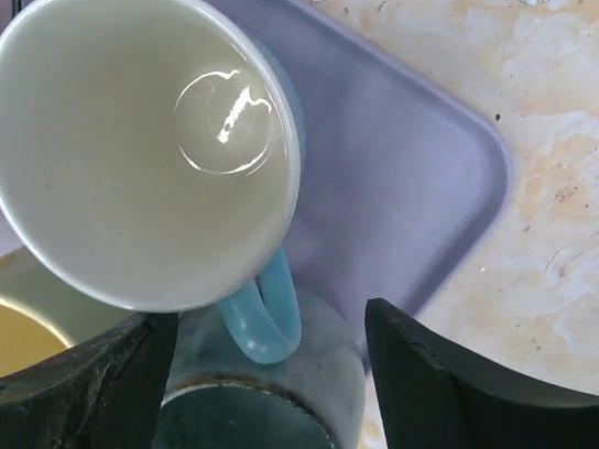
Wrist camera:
Please report the distance between the lens and point (55, 288).
a) 99 mm
b) 143 mm
c) 205 mm
b
How far is the grey-green cup seen at (249, 437) from point (176, 342)?
a) 91 mm
b) 63 mm
c) 132 mm
a
What's the camera depth reading for the grey-green cup seen at (249, 437)?
a) 211 mm
b) 125 mm
a
Could you estimate how far point (346, 228) is from the camera?
a) 98 mm
b) 215 mm
c) 473 mm
d) 44 mm
b
Camera distance of point (289, 354)?
a) 76 mm
b) 143 mm
c) 21 mm
d) 40 mm
b
point (176, 342) or point (82, 364) nearer to camera
a) point (176, 342)
b) point (82, 364)
b
Nearer to camera: point (568, 407), or point (417, 445)?
a) point (568, 407)
b) point (417, 445)
a
What's the as-the-crow-flies distance from point (346, 228) to point (568, 407)?
a) 322 mm
b) 170 mm
c) 90 mm
b
